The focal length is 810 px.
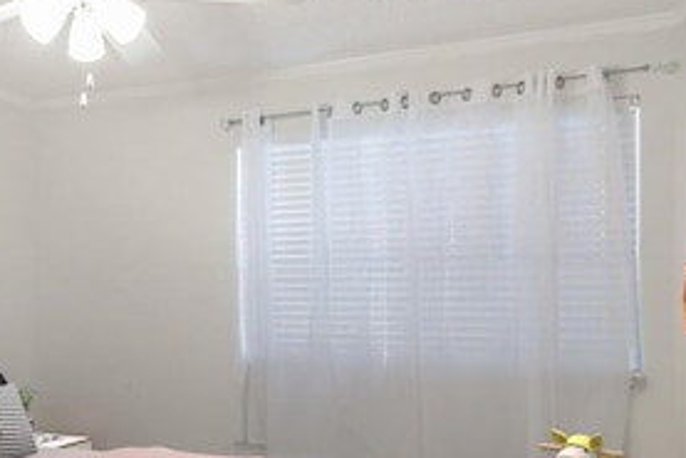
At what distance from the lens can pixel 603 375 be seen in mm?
3909

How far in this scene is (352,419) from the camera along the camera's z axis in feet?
13.5

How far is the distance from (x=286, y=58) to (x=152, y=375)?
1.87 metres

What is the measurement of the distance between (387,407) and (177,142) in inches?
73.5

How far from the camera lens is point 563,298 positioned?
3.98 meters

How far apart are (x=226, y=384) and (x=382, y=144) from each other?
1.50 m

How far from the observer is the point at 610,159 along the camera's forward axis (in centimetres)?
402

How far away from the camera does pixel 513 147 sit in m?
4.11

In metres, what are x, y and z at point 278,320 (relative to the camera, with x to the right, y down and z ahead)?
(-0.35, 0.48, 4.27)

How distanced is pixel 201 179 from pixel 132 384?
1.24 metres

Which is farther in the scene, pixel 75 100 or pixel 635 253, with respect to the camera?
pixel 75 100

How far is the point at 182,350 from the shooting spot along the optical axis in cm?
445

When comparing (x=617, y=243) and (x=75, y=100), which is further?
(x=75, y=100)

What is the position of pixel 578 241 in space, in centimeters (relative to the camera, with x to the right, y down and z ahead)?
(103, 8, 400)

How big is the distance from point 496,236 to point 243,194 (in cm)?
130

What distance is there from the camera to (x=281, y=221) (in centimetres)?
434

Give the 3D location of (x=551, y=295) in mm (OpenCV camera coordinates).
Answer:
(909, 322, 3950)

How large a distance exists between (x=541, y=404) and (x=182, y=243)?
203 centimetres

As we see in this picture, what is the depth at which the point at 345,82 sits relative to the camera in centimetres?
442

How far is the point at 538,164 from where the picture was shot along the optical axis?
13.2ft
